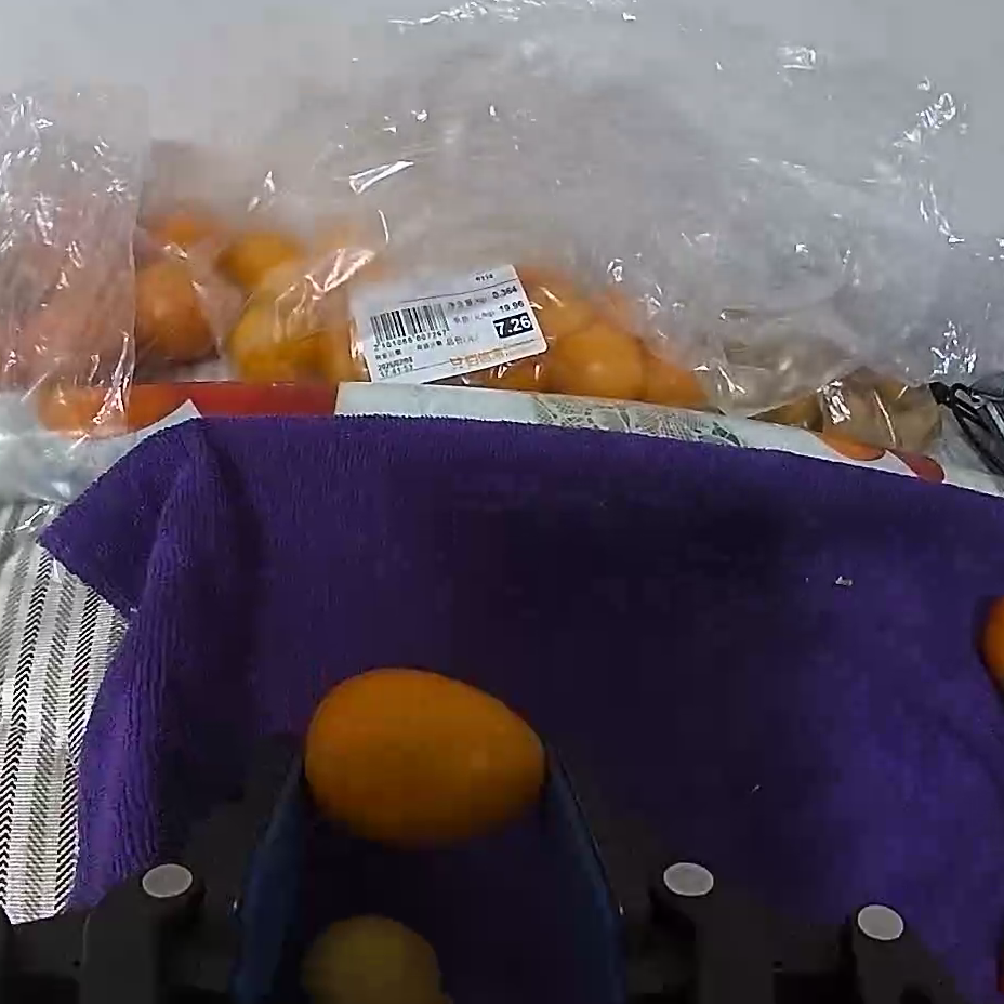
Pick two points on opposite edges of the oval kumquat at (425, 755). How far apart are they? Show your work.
Physical size ~ 2.9 cm
Opposite edges: (410, 845), (440, 674)
Apparent size = sqrt((440 - 410)**2 + (845 - 674)**2) = 174 px
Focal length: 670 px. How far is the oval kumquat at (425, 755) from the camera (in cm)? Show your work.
Distance from the camera = focal length * physical size / apparent size = 670 * 2.9 / 174 = 11.2 cm
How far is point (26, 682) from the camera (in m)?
0.138
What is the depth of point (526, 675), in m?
0.153
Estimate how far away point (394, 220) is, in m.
0.186
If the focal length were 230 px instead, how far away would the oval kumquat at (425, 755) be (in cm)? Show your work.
Distance from the camera = focal length * physical size / apparent size = 230 * 2.9 / 174 = 3.8 cm
